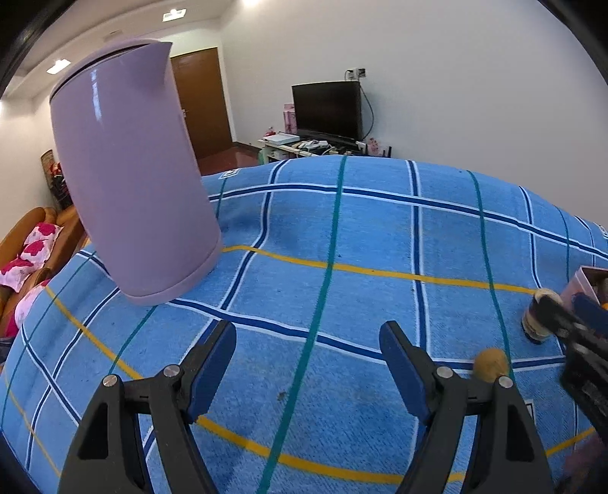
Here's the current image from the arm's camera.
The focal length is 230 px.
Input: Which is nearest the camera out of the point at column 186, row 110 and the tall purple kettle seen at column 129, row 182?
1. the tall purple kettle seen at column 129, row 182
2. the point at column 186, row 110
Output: 1
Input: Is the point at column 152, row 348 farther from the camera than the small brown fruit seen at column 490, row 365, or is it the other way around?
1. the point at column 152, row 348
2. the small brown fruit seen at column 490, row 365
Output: 1
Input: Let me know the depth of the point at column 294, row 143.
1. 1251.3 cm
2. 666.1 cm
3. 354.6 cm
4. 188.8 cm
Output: 4
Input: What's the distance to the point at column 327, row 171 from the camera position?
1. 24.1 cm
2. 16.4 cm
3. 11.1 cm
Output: 1
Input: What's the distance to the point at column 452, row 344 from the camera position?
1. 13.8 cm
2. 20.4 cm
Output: 1
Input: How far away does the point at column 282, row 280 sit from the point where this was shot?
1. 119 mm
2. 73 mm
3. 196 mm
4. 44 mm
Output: 3
